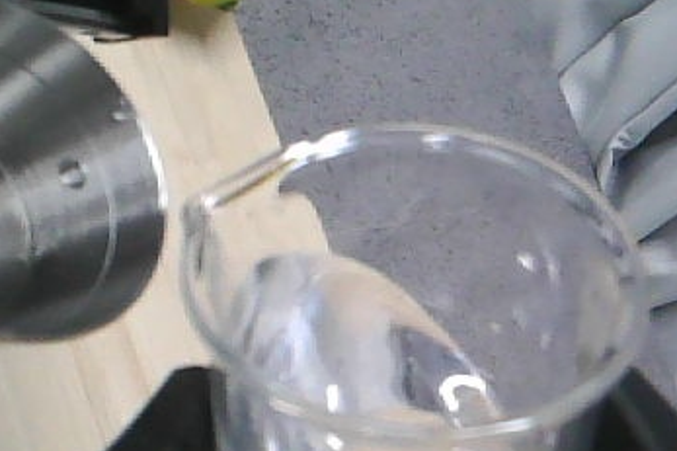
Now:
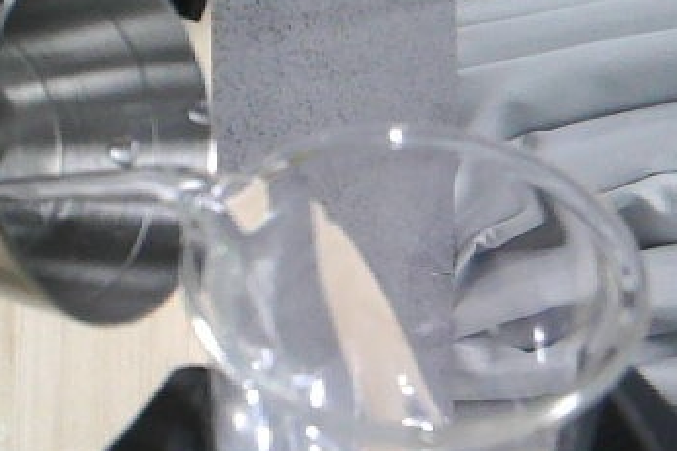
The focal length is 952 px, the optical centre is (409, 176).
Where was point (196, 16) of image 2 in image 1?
[162, 31]
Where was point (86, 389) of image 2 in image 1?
hidden
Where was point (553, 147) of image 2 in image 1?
[644, 31]
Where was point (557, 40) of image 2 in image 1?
out of view
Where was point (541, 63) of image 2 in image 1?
out of view
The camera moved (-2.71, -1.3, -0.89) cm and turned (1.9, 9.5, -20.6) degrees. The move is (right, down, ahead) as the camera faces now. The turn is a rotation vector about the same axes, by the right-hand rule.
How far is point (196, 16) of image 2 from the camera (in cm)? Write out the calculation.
Match in image 1: (162, 31)
Lens distortion: small
With the camera's turn undone = (162, 31) rotated by (-1.9, -9.5, 20.6) degrees = (56, -54)
Parallax in x = 56 - 196 = -140 px
Pixels from centre = 56 - 409 = -353 px
Depth = (focal length * move right - pixels from centre * move ahead) / parallax = (952 * (-2.71) - (-353) * (-0.89)) / (-140) = (-2579.92 - 314.17) / (-140) = -2894.09 / (-140) = 20.7 cm
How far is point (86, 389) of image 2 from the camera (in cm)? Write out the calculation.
Match in image 1: hidden, so can't triangulate
Depth ~ 29.5 cm
